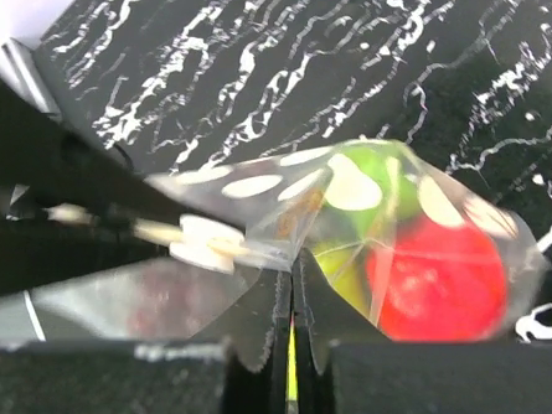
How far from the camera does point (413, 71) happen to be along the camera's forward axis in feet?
1.294

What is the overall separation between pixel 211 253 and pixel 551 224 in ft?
0.844

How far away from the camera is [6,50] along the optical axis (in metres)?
0.691

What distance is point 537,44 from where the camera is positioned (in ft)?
1.159

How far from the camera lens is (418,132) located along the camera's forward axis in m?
0.377

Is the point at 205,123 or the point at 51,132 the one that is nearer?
the point at 51,132

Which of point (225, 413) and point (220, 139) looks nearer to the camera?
point (225, 413)

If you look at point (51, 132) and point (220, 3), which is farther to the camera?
point (220, 3)

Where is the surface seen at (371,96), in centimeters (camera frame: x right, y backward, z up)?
(8.1, -40.7, 9.4)

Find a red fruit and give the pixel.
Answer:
[442,280]

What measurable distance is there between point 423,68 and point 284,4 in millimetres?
171

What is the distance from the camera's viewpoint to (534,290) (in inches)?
12.16

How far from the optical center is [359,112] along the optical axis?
0.407 meters

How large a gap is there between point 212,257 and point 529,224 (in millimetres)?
251

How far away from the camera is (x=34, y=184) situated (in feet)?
0.349

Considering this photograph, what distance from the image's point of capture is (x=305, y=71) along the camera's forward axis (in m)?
0.446

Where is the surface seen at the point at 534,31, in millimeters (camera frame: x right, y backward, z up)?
(198, -357, 134)

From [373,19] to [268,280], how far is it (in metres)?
0.378
